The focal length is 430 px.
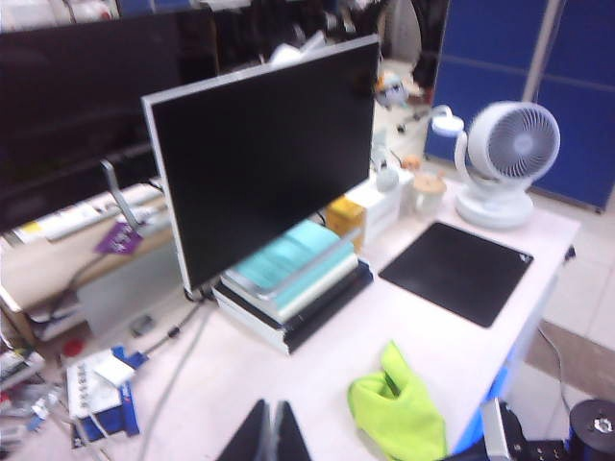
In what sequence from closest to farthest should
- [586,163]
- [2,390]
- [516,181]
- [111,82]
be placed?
1. [2,390]
2. [111,82]
3. [516,181]
4. [586,163]

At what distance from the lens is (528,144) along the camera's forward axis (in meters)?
1.090

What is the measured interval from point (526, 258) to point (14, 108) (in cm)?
112.3

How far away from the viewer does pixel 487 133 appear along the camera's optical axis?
41.47 inches

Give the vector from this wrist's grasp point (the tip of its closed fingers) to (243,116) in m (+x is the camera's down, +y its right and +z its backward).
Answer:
(-0.213, -0.100, -0.569)

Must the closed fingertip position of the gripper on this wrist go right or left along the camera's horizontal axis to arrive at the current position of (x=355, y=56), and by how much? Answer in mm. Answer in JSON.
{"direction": "right", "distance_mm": 83}

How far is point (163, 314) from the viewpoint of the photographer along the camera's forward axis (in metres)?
0.918

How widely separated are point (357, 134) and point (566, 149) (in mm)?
2162

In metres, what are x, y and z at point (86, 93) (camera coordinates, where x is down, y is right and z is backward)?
(-0.255, -0.422, -0.808)

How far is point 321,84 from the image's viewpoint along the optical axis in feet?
2.556

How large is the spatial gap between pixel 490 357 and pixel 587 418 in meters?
0.375

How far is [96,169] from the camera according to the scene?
2.896ft

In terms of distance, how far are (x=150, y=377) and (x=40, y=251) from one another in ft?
1.151

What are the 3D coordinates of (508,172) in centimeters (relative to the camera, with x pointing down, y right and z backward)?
(-15.0, 48.8, -110.6)

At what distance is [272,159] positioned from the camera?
75.1 cm

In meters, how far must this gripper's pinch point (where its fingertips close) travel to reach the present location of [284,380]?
0.739

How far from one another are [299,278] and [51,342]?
47.5 cm

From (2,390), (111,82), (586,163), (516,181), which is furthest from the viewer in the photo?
(586,163)

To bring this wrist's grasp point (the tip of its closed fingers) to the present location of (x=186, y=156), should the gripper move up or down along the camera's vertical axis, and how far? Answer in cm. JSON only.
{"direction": "up", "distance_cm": 14.4}

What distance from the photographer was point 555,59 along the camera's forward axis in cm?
241.1

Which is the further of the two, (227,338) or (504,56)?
(504,56)

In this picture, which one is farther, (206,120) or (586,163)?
(586,163)

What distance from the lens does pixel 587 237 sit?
244.3 centimetres

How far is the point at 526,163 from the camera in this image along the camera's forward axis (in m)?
1.102

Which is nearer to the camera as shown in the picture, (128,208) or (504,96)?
(128,208)

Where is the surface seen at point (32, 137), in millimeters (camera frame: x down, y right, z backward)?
(-165, -497, -769)

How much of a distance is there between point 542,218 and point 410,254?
43.8cm
